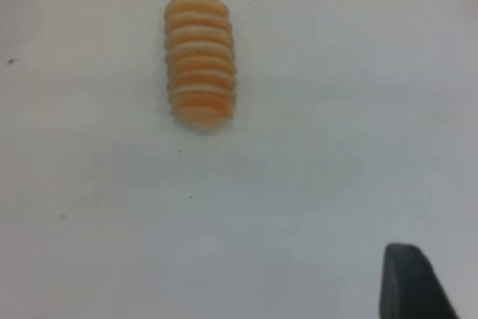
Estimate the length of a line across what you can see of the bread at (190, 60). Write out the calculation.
Actual size ~ 6.3 cm
Opposite edges: (166, 62), (235, 57)
Size in pixels = sqrt((235 - 166)**2 + (62 - 57)**2) = 69 px
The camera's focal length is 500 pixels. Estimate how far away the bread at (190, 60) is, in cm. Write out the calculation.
Depth = focal length * actual size / size in pixels = 500 * 6.3 / 69 = 45.7 cm
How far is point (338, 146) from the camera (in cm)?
46.4
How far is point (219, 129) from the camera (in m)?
0.465
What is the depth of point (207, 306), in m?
0.397
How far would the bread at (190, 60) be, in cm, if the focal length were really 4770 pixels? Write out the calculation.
Depth = focal length * actual size / size in pixels = 4770 * 6.3 / 69 = 435.5 cm
